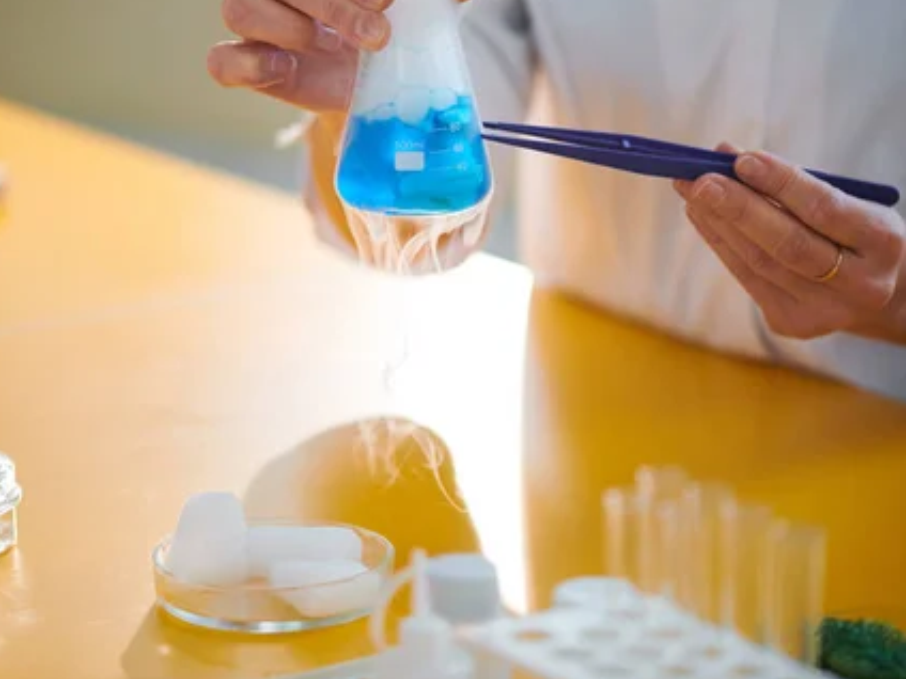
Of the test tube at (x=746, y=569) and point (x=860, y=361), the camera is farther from point (x=860, y=361).
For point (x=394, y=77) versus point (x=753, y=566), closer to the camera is point (x=753, y=566).
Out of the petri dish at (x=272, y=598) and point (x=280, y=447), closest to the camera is the petri dish at (x=272, y=598).
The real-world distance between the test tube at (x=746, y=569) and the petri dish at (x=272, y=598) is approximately 0.207 m.
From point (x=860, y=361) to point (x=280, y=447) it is 0.373 m.
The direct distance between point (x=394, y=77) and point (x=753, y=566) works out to 0.325 m.
